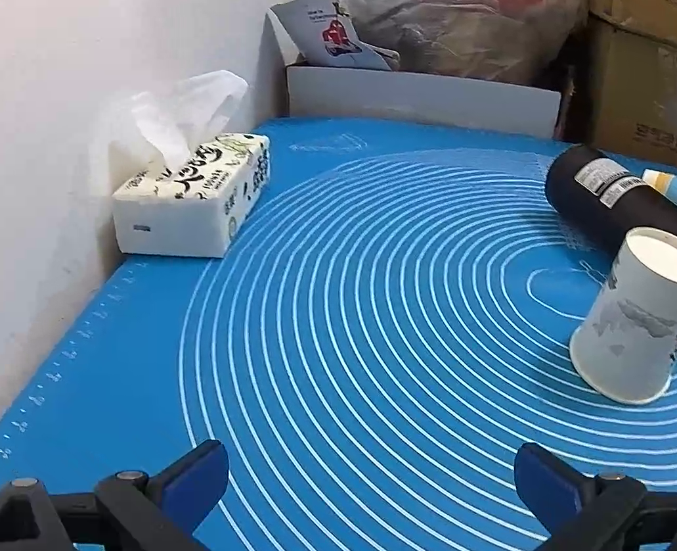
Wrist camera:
Input: Looking at this photo, is point [90, 376] or point [262, 143] farther from where the picture was taken?
Output: Point [262, 143].
Input: Looking at this photo, is point [428, 68] or point [184, 281] farther from where the picture was taken?
Output: Point [428, 68].
Input: Looking at this photo, is point [39, 179] or point [329, 521] farther from where the picture was taken?
Output: Point [39, 179].
